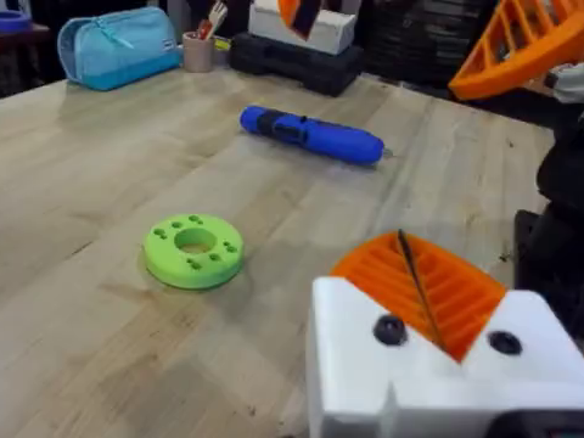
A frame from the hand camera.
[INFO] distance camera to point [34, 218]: 42.4 centimeters
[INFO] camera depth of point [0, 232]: 40.1 centimeters
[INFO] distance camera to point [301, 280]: 40.9 centimeters
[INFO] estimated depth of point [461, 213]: 55.1 centimeters
